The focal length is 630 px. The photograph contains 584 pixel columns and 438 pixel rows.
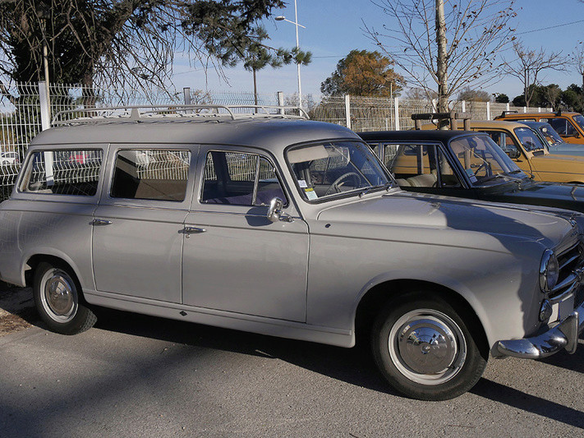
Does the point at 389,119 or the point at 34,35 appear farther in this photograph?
the point at 389,119

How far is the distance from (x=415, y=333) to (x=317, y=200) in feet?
3.92

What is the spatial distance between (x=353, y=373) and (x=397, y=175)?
10.8 feet

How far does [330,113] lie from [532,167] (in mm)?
4676

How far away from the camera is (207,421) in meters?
3.99

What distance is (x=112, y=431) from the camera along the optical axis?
391 cm

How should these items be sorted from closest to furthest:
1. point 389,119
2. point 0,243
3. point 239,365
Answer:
point 239,365, point 0,243, point 389,119

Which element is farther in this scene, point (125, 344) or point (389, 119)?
point (389, 119)

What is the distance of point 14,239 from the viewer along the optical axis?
19.1ft

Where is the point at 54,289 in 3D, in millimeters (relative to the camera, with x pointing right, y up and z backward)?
(-2188, -651, -5792)

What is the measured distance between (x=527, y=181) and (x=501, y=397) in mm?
3863

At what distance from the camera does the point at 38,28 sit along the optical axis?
1080cm

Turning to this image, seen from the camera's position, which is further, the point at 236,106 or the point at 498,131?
the point at 498,131

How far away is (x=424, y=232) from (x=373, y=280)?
0.45 m

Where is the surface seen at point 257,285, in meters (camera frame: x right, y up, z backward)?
(-0.25, -0.48, -4.55)

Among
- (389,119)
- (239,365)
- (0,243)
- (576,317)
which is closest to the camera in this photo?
(576,317)

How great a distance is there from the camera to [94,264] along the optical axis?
5318 millimetres

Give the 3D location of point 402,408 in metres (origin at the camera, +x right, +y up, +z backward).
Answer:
(0.71, -1.23, -4.08)

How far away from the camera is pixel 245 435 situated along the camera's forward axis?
3.79 metres

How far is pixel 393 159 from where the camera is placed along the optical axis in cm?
755

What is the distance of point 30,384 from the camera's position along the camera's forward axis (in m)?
4.74

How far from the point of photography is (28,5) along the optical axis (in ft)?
33.9

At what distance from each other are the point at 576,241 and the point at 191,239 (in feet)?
9.07
